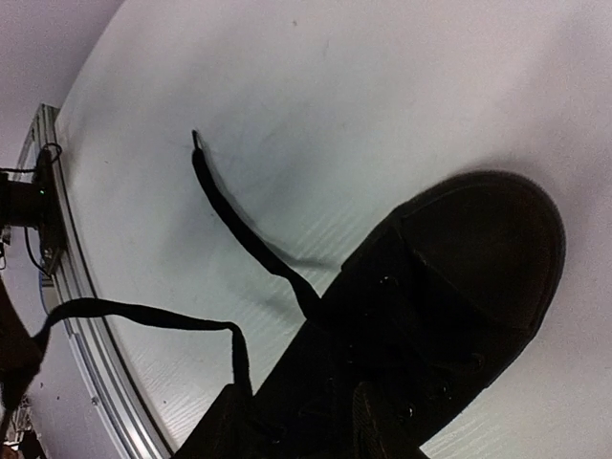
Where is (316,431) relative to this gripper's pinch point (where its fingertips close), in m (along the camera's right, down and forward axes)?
(0.005, 0.038, 0.033)

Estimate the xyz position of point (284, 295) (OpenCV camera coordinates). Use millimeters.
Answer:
(-9, 40, 197)

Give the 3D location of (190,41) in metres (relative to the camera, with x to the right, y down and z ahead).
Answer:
(-0.101, -0.176, 0.262)

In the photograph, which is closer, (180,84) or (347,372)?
(347,372)

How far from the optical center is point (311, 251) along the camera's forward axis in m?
0.191

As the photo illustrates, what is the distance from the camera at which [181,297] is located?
242 mm

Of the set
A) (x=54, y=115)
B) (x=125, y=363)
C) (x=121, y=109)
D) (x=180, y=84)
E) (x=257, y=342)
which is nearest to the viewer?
(x=257, y=342)

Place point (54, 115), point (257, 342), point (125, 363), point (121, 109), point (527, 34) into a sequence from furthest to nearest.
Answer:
point (54, 115) > point (121, 109) > point (125, 363) > point (257, 342) > point (527, 34)

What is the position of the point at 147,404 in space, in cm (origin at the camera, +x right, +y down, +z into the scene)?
(-14.7, 16.8, 26.6)

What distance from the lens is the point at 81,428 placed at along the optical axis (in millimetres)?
327

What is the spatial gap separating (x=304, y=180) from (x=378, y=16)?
118 millimetres

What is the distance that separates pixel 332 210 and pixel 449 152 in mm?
73

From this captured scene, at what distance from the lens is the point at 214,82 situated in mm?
240

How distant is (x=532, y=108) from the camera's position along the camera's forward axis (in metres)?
0.133

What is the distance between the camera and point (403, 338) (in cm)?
11.9

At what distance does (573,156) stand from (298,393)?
17.8 cm

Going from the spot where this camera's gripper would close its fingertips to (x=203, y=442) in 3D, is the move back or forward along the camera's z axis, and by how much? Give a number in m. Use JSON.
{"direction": "back", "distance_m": 0.031}

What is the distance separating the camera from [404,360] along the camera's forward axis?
4.58 inches

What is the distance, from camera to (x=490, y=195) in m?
0.112

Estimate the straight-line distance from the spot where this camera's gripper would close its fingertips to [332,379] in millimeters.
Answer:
41

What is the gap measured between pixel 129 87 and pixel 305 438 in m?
0.364

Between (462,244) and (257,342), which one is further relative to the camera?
(257,342)

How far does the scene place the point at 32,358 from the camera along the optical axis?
0.282 feet

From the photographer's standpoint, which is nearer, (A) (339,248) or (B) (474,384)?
(B) (474,384)

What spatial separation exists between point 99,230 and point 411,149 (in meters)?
0.318

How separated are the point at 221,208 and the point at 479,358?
182 mm

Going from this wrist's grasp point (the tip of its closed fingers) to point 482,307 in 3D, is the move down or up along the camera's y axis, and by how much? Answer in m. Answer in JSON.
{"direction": "up", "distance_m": 0.022}
